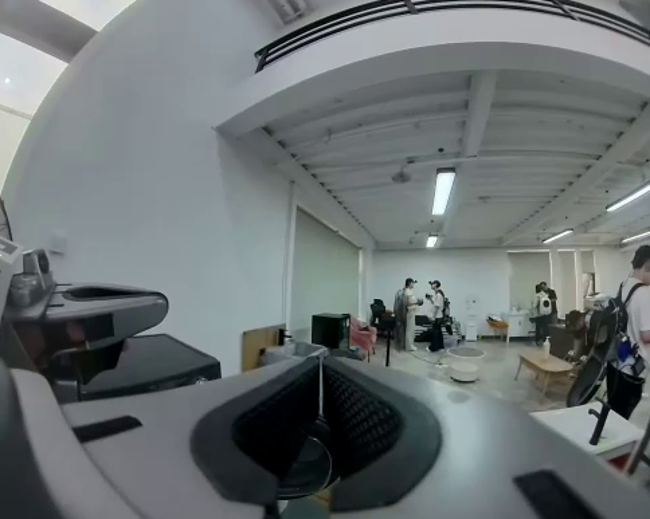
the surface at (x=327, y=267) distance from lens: 345 cm
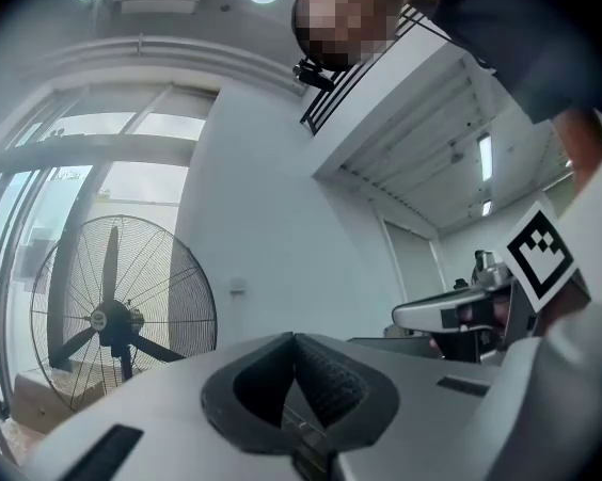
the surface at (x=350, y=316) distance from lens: 134 cm
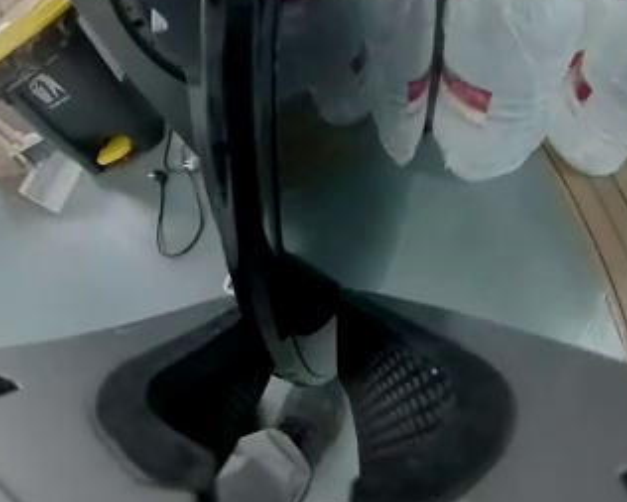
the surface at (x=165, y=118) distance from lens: 60 cm
